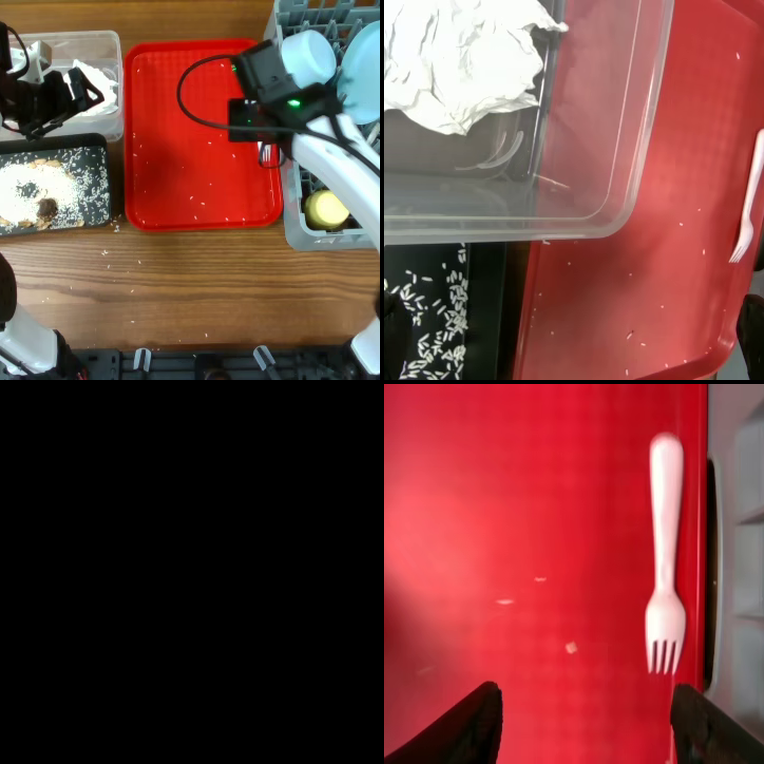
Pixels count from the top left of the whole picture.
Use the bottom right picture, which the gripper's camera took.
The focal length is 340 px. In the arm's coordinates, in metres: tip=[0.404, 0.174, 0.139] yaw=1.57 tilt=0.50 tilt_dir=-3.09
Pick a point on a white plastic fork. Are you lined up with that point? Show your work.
White plastic fork: at (666, 552)
Where the gripper would land: (592, 638)
Offset right in the image ≈ 0.050 m
Offset up in the image ≈ 0.058 m
Image right, in the arm's axes = (cos(yaw), sin(yaw)) = (cos(1.57), sin(1.57)) = (0.001, 1.000)
Image up, in the arm's axes = (-sin(yaw), cos(yaw)) = (-1.000, 0.001)
Move = offset right · image right + offset up · image up = 0.050 · (0.001, 1.000) + 0.058 · (-1.000, 0.001) = (-0.058, 0.050) m
Goal = tip + move = (0.404, 0.174) + (-0.058, 0.050) = (0.346, 0.224) m
Distance to move = √((-0.058)² + 0.050²) = 0.077 m
Lined up (within 0.02 m)? 0.077 ≥ 0.02, so no
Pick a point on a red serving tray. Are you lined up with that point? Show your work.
Red serving tray: at (462, 542)
Where the gripper would land: (592, 638)
Offset right in the image ≈ -0.091 m
Offset up in the image ≈ 0.067 m
Image right, in the arm's axes = (cos(yaw), sin(yaw)) = (cos(1.57), sin(1.57)) = (0.001, 1.000)
Image up, in the arm's axes = (-sin(yaw), cos(yaw)) = (-1.000, 0.001)
Move = offset right · image right + offset up · image up = -0.091 · (0.001, 1.000) + 0.067 · (-1.000, 0.001) = (-0.067, -0.091) m
Goal = tip + move = (0.404, 0.174) + (-0.067, -0.091) = (0.337, 0.083) m
Distance to move = √((-0.067)² + (-0.091)²) = 0.113 m
Lined up (within 0.02 m)? 0.113 ≥ 0.02, so no
